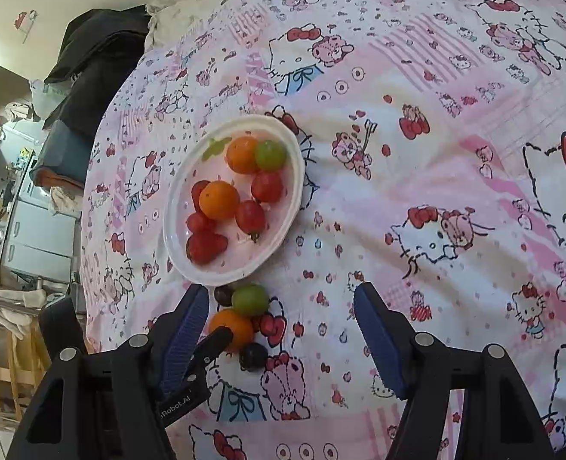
[request] Please determine whether point (76, 69) is closer to the camera than point (226, 44).
A. No
B. Yes
[reply] A.
[request] distance from camera to point (303, 378)?
A. 7.4 inches
B. 4.4 inches
C. 12.5 inches
D. 21.1 inches
[reply] A.
[request] Please determine how far apart point (296, 152) and point (317, 55) are.
A. 5.4 inches
B. 1.3 inches
C. 3.3 inches
D. 2.1 inches
[reply] A.
[request] hey which is further back, point (56, 259) or point (296, 152)
A. point (56, 259)
B. point (296, 152)
[reply] A.
[request] Can you tell how far point (478, 149) is from the camera?
A. 6.1 inches
B. 13.3 inches
C. 29.0 inches
D. 63.0 inches
[reply] A.
[request] How far do you reckon point (56, 259) is from point (303, 378)?
A. 404.9 inches
B. 56.0 inches
C. 209.4 inches
D. 108.3 inches
[reply] D.
